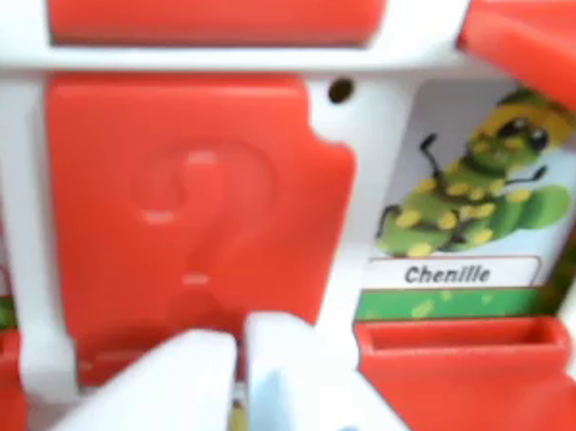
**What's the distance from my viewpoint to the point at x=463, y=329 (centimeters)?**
8.7cm or so.

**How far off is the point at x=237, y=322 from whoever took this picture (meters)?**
It's 0.072m away.

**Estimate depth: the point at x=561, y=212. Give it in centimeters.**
About 8.4cm from the camera.

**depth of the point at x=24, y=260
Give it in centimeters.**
It's roughly 6.5cm from the lens.

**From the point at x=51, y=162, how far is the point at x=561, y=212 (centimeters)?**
Roughly 5.8cm.

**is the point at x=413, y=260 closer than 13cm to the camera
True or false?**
True.

